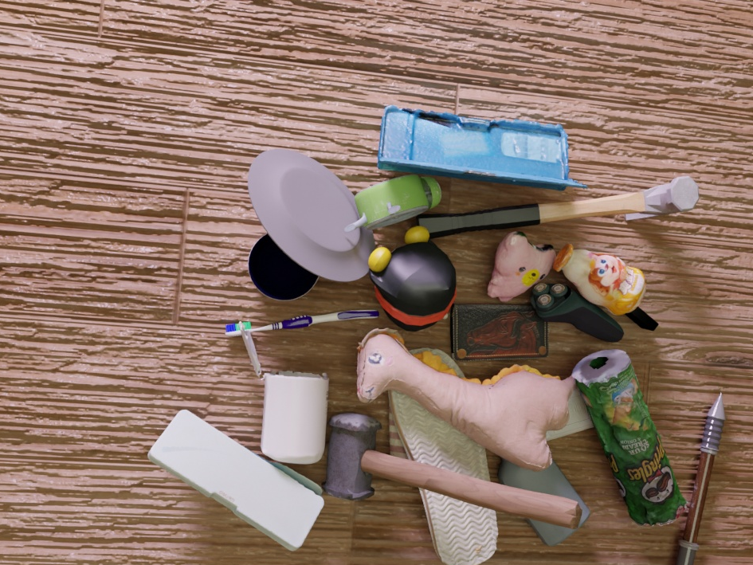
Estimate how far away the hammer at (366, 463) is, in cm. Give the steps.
Opposite edges: (326, 470), (578, 503)
True span across the view ~ 27.7 cm
Apparent span = sqrt((578 - 326)**2 + (503 - 470)**2) = 254 px
Focal length ~ 730 px
Depth = focal length * true span / apparent span = 730 * 27.7 / 254 = 79.6 cm
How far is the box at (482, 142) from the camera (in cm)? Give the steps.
Opposite edges: (380, 137), (568, 158)
True span across the view ~ 22.1 cm
Apparent span = sqrt((568 - 380)**2 + (158 - 137)**2) = 189 px
Depth = focal length * true span / apparent span = 730 * 22.1 / 189 = 85.4 cm
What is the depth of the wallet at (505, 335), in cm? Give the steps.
Opposite edges: (451, 332), (547, 332)
True span across the view ~ 12.2 cm
Apparent span = 547 - 451 = 96 px
Depth = focal length * true span / apparent span = 730 * 12.2 / 96 = 92.8 cm
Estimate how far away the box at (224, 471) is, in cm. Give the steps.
Opposite edges: (164, 429), (313, 525)
True span across the view ~ 20.5 cm
Apparent span = sqrt((313 - 164)**2 + (525 - 429)**2) = 177 px
Depth = focal length * true span / apparent span = 730 * 20.5 / 177 = 84.5 cm
